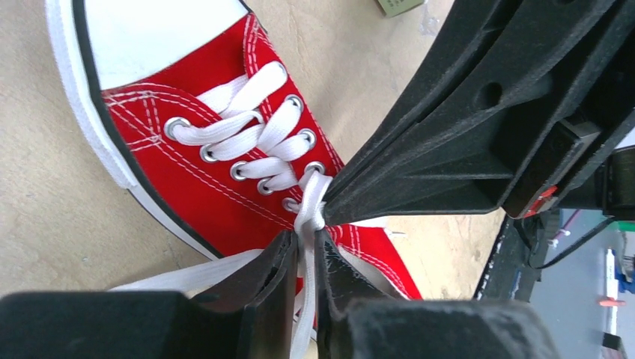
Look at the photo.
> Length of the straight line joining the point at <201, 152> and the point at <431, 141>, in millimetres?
90
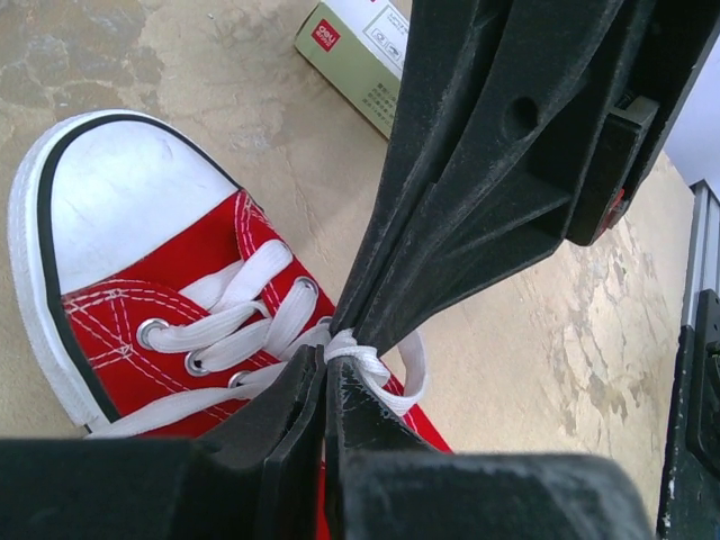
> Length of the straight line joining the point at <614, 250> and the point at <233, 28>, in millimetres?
358
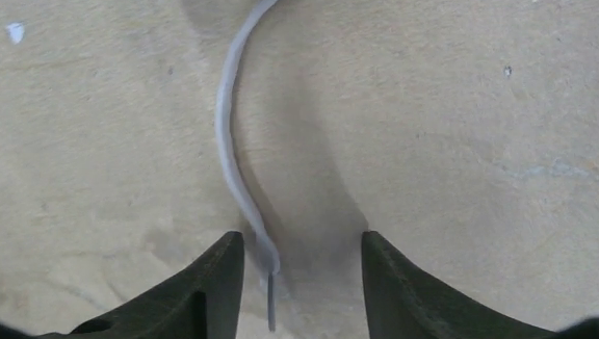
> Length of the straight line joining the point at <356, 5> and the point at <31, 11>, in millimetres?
90
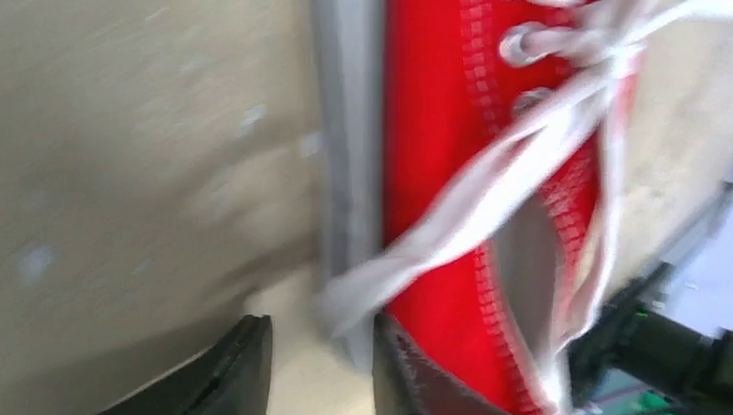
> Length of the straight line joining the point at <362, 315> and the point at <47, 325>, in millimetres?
73
